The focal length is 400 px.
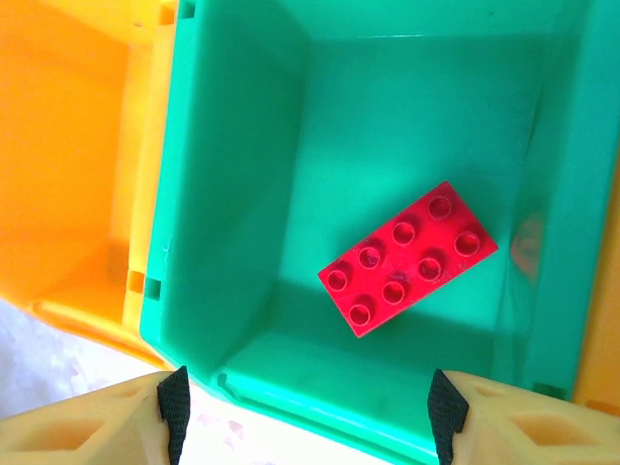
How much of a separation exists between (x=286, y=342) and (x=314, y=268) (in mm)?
37

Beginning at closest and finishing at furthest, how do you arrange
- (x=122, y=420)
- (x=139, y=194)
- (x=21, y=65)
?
(x=122, y=420)
(x=139, y=194)
(x=21, y=65)

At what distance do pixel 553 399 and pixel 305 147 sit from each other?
14.5cm

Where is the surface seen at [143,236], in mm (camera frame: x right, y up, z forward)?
(-55, -1, 131)

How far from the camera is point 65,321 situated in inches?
8.14

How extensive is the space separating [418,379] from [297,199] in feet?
0.316

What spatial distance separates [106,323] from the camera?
0.614ft

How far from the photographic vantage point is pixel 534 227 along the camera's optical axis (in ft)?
0.337

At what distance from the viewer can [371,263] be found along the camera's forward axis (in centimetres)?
15.9

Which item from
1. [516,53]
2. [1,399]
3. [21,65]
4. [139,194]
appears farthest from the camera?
[1,399]

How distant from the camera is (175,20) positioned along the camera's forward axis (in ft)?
0.412

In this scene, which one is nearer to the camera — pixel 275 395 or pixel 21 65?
pixel 275 395

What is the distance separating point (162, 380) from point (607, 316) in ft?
0.305

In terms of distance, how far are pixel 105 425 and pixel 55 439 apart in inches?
0.45

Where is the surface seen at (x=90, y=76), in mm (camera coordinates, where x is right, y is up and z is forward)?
(-118, 84, 212)

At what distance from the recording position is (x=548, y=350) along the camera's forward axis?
3.39 inches

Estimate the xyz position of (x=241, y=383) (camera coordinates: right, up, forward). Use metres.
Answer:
(-0.027, -0.060, 0.155)

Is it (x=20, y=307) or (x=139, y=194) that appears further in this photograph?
(x=20, y=307)

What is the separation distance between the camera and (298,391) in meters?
0.148

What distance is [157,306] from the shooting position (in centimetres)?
12.8

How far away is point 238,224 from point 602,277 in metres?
0.117

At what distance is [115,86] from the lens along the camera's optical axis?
0.228 m

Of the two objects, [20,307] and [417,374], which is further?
[20,307]
